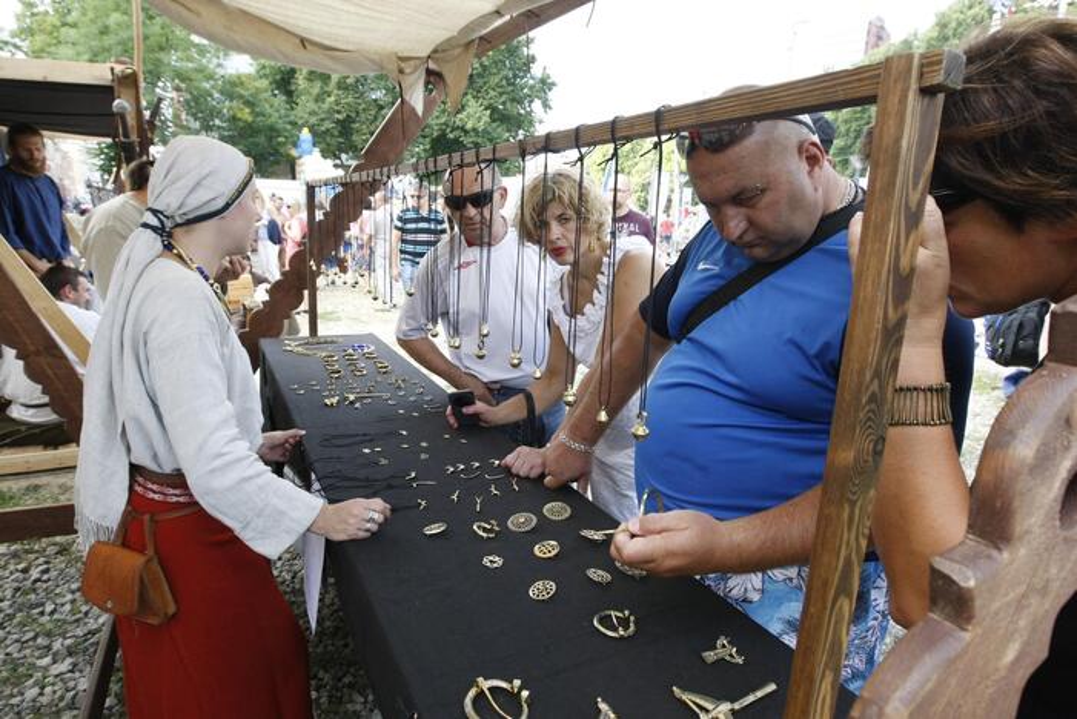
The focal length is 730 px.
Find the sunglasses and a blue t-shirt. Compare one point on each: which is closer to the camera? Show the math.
Sunglasses: at (727, 135), depth ≈ 91.6 cm
Blue t-shirt: at (765, 414), depth ≈ 101.0 cm
Depths: 91.6 < 101.0
Closer: sunglasses
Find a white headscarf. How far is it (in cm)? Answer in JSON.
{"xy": [171, 205], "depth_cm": 115.9}
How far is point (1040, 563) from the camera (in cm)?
47.2
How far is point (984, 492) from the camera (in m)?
0.462
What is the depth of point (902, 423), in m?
0.563
